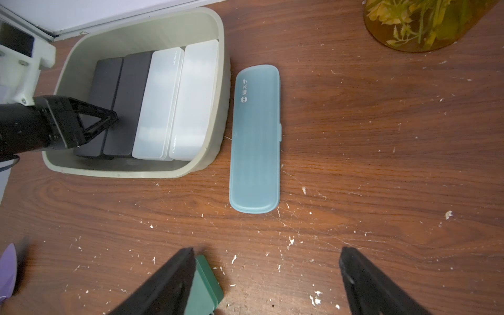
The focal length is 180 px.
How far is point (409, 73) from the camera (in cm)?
24.6
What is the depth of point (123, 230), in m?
0.320
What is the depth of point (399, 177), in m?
0.226
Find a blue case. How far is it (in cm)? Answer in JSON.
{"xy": [254, 174], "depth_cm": 25.4}
